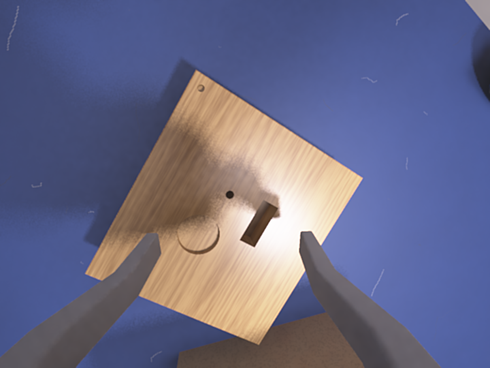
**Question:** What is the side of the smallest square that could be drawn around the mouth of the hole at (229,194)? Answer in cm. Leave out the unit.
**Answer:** 0.5

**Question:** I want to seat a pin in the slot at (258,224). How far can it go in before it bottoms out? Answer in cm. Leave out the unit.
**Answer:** 1.8

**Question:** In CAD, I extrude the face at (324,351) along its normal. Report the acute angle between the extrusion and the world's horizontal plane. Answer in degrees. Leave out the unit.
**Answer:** 0

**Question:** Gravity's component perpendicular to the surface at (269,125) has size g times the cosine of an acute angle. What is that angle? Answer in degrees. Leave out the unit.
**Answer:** 0

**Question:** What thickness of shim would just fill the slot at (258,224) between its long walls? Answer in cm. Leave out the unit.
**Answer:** 1.2

